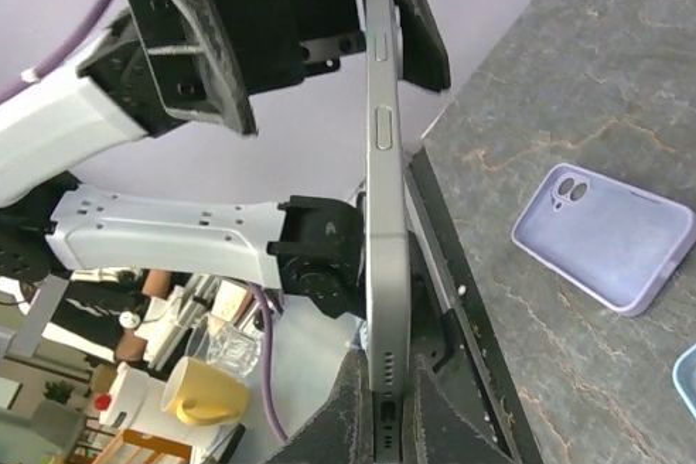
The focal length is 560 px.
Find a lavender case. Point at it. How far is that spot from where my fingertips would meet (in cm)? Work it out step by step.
Where the fingertips would meet: pixel (393, 366), depth ≈ 14.9 cm
Lavender case: pixel (616, 238), depth ≈ 37.4 cm
Forward = object depth − fingertip depth = 37.4 − 14.9 = 22.5 cm
Right of the fingertips ≈ 14.8 cm
Down from the fingertips ≈ -5.5 cm
Distance = √(forward² + right² + down²) = √(22.5² + 14.8² + (-5.5)²) = 27.5 cm
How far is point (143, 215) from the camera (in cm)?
46.0
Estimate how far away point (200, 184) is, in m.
0.77
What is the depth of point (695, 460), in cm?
27.6
